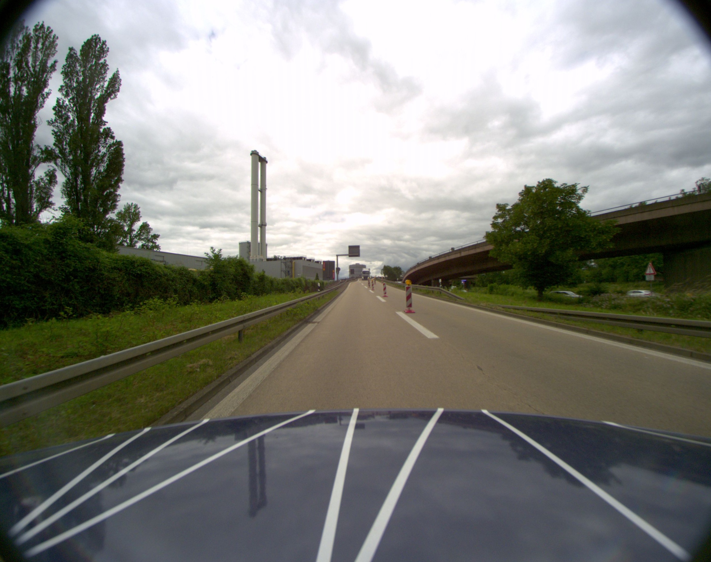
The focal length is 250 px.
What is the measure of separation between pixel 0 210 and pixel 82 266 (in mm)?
36422

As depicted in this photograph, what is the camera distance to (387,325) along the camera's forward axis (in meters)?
9.03

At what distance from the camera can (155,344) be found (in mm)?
5112

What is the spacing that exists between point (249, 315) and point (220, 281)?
7183 millimetres

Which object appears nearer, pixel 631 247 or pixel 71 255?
pixel 71 255

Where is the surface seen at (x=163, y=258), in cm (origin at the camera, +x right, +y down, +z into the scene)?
(-4333, -557, 5607)

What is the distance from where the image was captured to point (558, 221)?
13869mm

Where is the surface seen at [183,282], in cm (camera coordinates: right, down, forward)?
(-908, -6, 1305)

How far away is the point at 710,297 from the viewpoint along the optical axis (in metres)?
8.12

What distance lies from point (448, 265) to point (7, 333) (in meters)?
47.0

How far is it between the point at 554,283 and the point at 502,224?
545 cm

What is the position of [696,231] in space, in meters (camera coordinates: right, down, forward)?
(27.51, -4.25, 20.24)

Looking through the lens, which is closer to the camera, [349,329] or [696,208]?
[349,329]

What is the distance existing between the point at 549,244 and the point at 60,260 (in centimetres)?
2082

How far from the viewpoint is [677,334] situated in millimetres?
5080

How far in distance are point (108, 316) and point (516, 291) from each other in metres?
24.7

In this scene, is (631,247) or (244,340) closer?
(244,340)

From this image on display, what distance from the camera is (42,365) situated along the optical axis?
3640 mm

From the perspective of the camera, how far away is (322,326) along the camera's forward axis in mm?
9555

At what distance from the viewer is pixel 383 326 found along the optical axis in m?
8.99

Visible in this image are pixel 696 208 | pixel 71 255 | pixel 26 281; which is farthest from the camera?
pixel 696 208

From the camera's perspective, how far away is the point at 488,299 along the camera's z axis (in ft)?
50.5

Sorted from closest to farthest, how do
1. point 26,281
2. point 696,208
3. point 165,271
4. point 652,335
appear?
point 652,335
point 26,281
point 165,271
point 696,208
